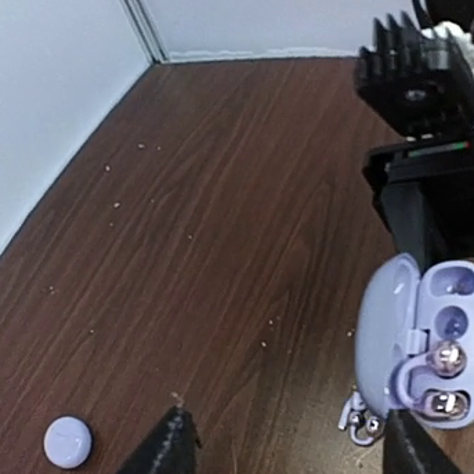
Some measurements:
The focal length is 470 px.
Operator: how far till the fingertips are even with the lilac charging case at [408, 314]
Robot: 65 millimeters
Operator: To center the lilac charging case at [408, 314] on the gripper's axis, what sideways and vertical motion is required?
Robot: right by 43 millimeters / down by 20 millimeters
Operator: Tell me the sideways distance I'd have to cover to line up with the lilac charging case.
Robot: right by 43 millimeters
